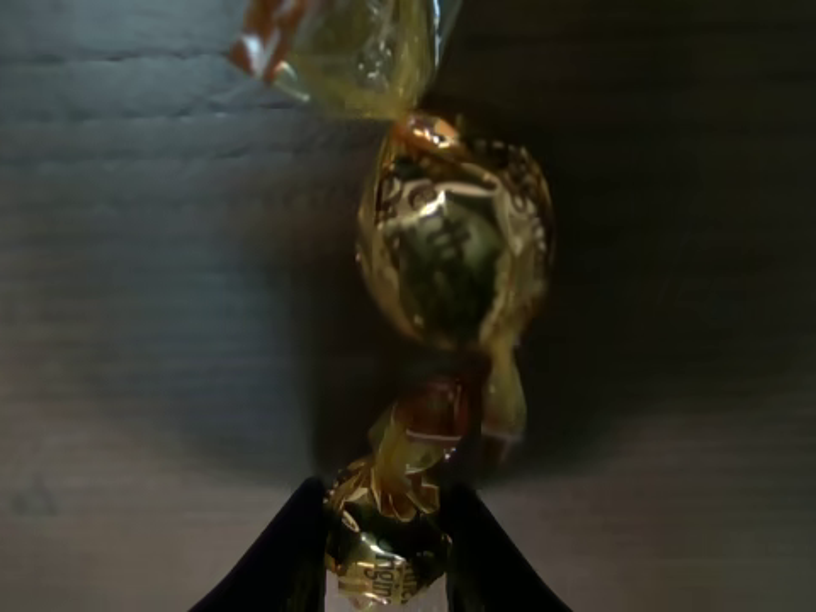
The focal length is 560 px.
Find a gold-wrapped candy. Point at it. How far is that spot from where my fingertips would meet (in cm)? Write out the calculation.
Where the fingertips would meet: pixel (397, 482), depth ≈ 9.9 cm
Gold-wrapped candy: pixel (454, 213), depth ≈ 5.8 cm
Forward = object depth − fingertip depth = 5.8 − 9.9 = -4.1 cm
Right of the fingertips ≈ 0.6 cm
Down from the fingertips ≈ -4.1 cm
Straight-line distance = √(forward² + right² + down²) = √((-4.1)² + 0.6² + (-4.1)²) = 5.8 cm
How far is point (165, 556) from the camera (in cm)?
11.3
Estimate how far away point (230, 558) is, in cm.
11.4
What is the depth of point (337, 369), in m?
0.09
